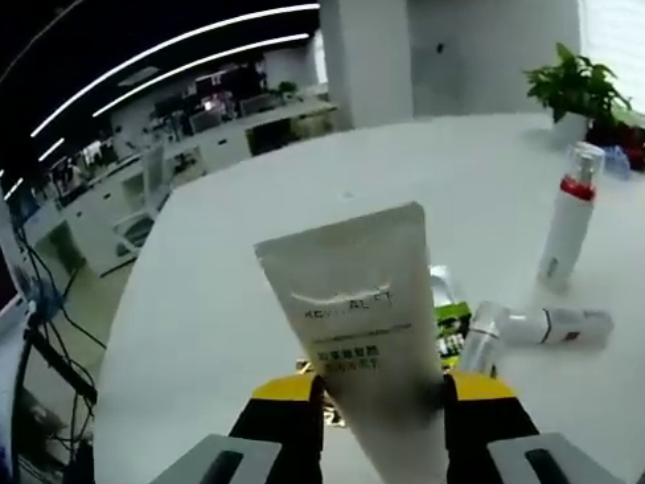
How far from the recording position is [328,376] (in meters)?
0.093

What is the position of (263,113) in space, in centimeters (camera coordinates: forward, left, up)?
(297.1, 73.1, 148.0)

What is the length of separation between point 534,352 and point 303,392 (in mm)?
228

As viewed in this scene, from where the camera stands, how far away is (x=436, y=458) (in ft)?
0.359

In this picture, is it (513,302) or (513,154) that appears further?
(513,154)

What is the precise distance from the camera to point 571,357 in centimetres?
16.6

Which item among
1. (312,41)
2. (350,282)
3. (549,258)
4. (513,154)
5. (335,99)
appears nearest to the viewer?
(350,282)

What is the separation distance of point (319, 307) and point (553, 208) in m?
0.500

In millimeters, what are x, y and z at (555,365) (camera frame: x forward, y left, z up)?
(168, -205, -112)

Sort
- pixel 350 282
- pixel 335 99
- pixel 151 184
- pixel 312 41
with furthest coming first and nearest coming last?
1. pixel 312 41
2. pixel 335 99
3. pixel 151 184
4. pixel 350 282

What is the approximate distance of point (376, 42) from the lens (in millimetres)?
2175

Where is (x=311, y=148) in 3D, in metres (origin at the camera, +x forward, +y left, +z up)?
(0.932, 0.046, 0.320)

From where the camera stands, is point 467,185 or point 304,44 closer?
point 467,185

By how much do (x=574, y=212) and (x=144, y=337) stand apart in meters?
0.536

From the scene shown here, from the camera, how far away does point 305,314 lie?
0.276ft

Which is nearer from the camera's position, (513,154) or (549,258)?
(549,258)

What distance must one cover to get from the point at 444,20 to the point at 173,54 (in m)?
4.692

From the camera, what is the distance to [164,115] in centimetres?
438.2

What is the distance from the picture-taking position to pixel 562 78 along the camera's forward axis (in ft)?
1.811

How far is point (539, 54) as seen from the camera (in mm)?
1403

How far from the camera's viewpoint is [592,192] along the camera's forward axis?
0.167m

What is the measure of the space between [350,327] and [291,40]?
247.69 inches
